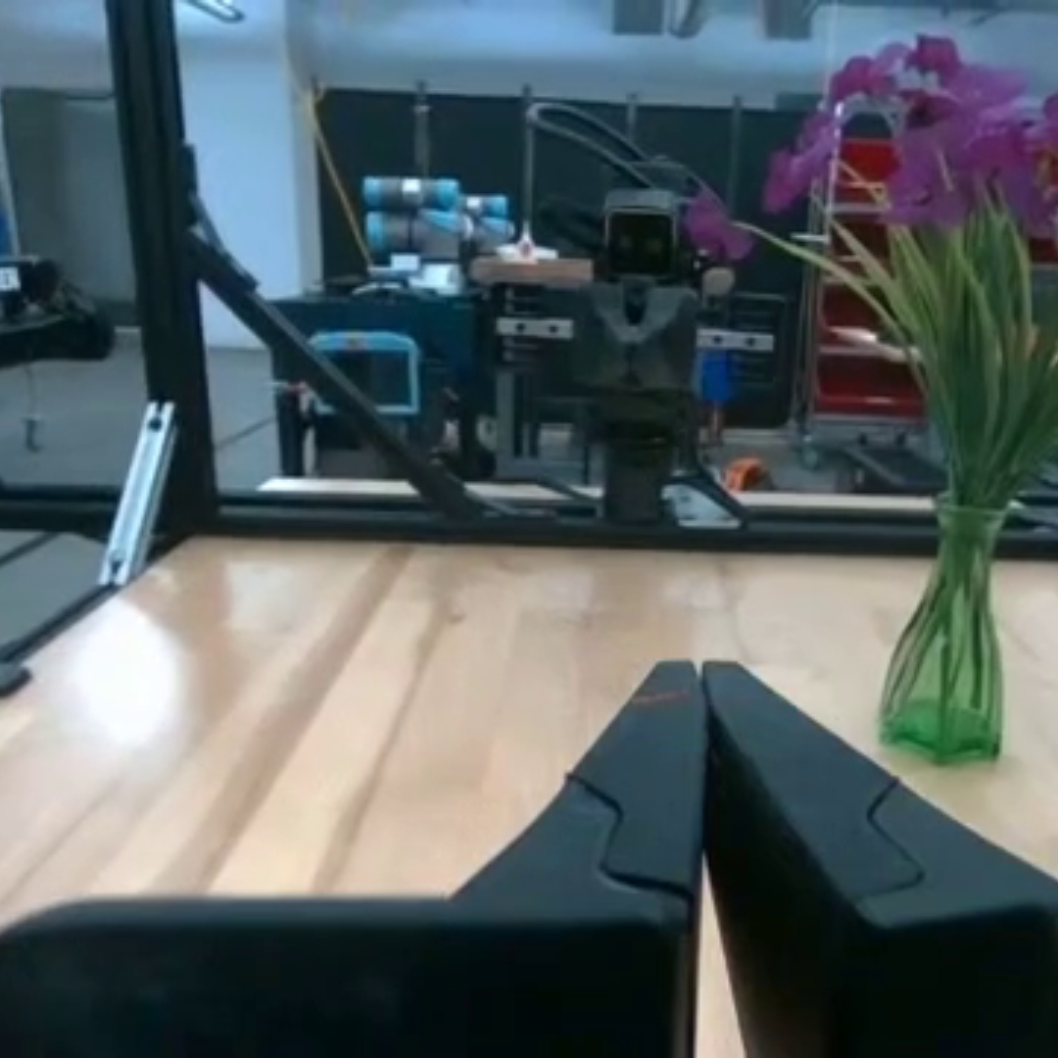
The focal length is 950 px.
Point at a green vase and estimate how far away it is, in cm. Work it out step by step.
Location: (944, 662)
Opposite edges: (940, 762), (943, 507)
Apparent span = sqrt((943 - 940)**2 + (762 - 507)**2) = 255 px
Actual span ~ 12.6 cm
Distance = focal length * actual span / apparent span = 950 * 12.6 / 255 = 46.9 cm
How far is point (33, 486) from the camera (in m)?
0.802
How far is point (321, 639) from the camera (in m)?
0.586
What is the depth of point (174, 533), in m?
0.744
